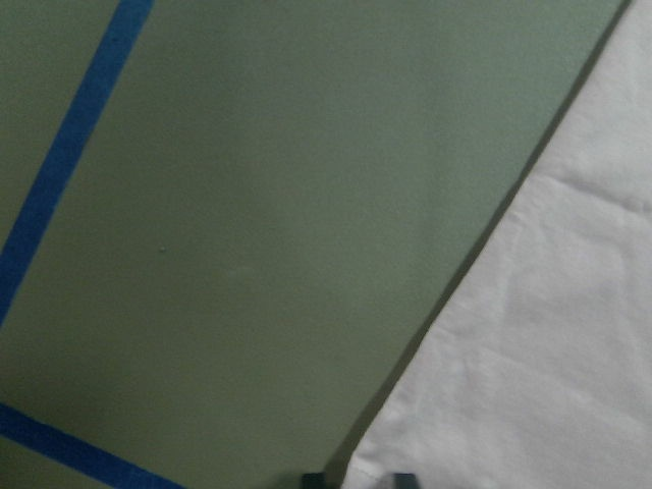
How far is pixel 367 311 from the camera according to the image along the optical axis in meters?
0.159

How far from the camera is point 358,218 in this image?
15.8 cm

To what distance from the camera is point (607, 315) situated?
159mm

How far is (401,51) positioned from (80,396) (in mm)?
157

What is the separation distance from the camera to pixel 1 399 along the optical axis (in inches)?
6.23

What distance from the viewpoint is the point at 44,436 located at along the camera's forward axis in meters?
0.159

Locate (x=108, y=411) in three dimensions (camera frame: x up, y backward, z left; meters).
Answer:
(-0.055, -0.159, 0.073)

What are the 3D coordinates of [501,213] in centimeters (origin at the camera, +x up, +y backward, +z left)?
(1.1, -15.9, -5.9)

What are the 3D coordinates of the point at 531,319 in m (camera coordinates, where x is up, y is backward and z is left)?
(-0.024, -0.159, -0.069)

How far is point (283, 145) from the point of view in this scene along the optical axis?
157 mm

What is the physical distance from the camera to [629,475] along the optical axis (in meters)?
0.161

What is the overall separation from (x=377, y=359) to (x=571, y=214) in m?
0.081

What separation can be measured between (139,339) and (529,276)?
0.132m

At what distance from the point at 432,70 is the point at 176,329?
121mm

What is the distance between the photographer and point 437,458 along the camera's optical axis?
0.160 m

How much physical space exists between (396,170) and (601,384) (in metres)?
0.100

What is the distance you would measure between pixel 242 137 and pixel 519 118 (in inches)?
3.62

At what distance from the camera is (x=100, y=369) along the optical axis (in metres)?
0.159
